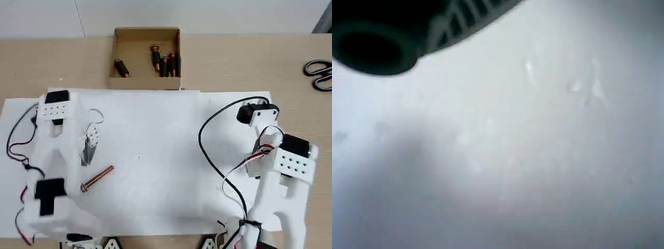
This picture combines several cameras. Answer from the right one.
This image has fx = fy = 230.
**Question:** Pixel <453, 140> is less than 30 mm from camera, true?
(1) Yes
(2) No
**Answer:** 2

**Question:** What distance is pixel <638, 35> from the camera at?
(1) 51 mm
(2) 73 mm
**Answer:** 2

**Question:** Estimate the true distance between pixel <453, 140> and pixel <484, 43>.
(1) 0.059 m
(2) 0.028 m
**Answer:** 2

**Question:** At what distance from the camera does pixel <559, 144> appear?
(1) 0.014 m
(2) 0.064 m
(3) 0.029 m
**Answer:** 2

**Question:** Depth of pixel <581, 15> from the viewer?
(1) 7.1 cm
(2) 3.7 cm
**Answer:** 1

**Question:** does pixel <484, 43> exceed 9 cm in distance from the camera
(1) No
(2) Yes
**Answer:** 1

